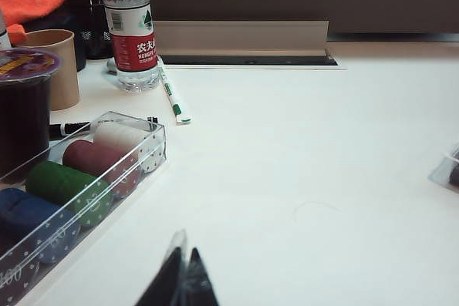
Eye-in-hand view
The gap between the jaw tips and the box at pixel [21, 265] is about 20 centimeters.
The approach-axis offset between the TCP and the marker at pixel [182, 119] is 33 centimeters.
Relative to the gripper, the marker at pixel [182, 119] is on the left.
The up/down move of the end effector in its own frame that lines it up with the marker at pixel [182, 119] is 14 centimeters down.
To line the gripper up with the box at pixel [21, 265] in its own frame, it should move 13 centimeters left and 12 centimeters down.
